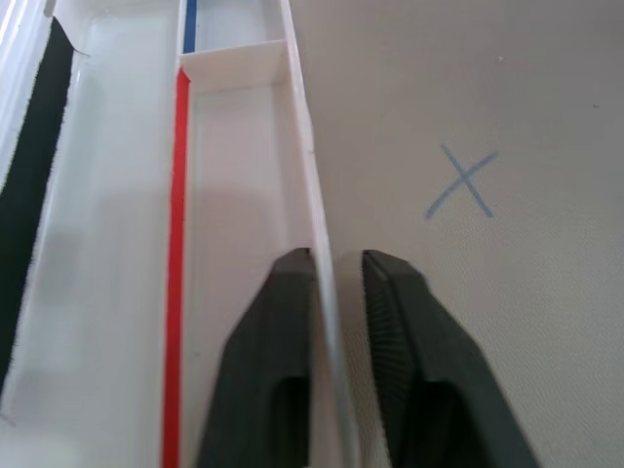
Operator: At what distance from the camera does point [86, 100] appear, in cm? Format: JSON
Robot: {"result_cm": 13.7}
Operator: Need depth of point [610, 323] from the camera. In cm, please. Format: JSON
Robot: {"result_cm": 9.6}
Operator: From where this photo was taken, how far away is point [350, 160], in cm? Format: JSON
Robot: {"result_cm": 11.7}
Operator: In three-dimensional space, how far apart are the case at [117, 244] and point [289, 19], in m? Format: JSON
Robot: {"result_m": 0.096}
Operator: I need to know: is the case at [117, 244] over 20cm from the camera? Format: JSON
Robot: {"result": false}
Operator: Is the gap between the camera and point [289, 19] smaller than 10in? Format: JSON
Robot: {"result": true}
